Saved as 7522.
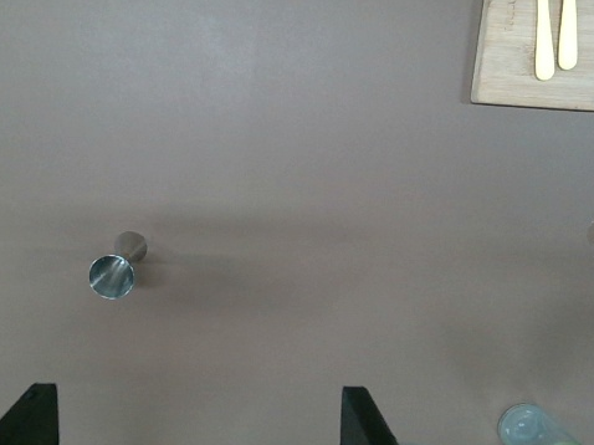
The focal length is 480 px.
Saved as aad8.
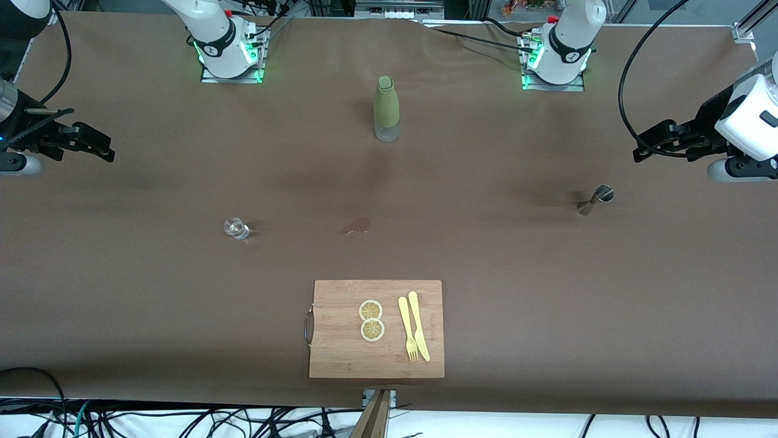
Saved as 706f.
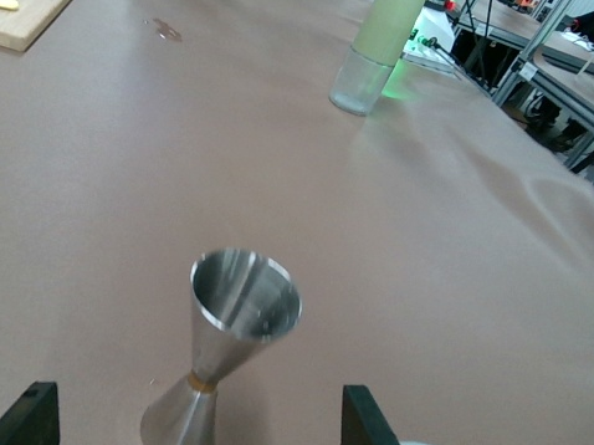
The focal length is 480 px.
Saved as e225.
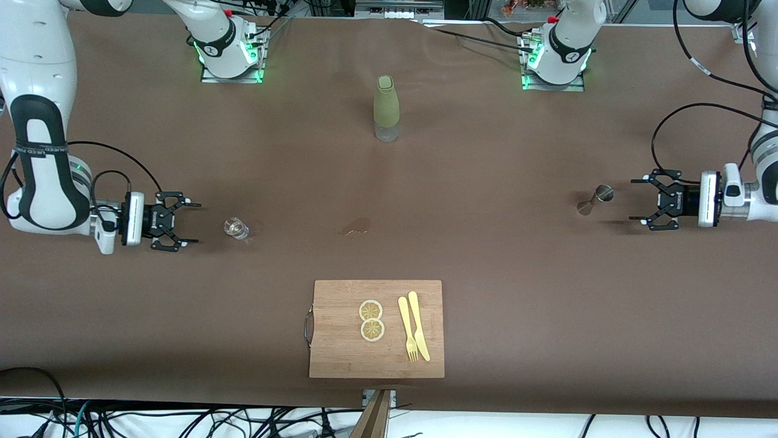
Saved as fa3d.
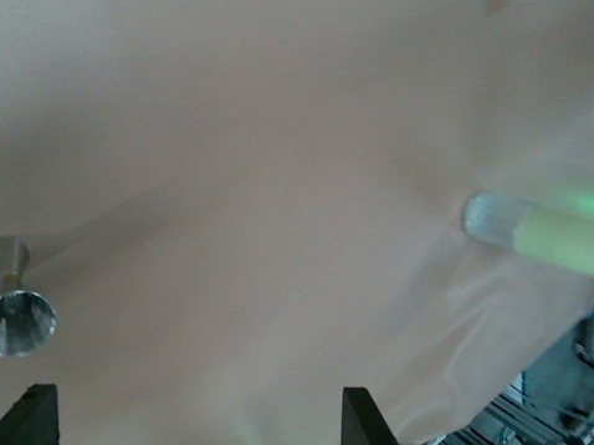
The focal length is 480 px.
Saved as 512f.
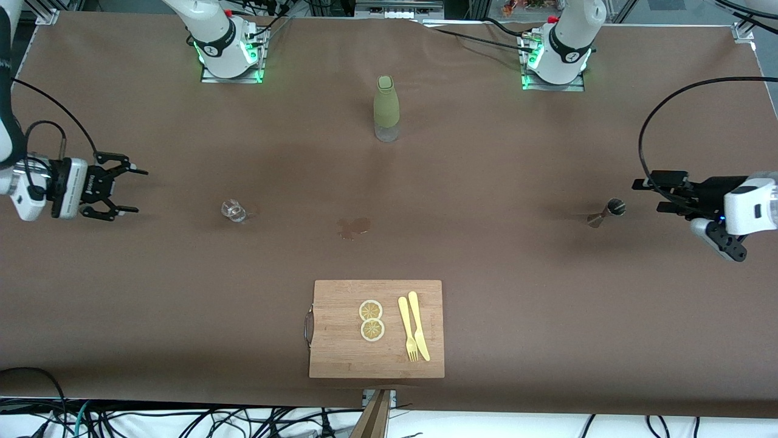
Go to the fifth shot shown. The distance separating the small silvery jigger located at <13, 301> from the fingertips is 233 mm.
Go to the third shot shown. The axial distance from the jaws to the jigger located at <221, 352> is 29 mm.
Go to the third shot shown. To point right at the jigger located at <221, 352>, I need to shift 6 mm to the right and 3 mm up.
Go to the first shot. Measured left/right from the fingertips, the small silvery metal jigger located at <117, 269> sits 112 mm to the left.
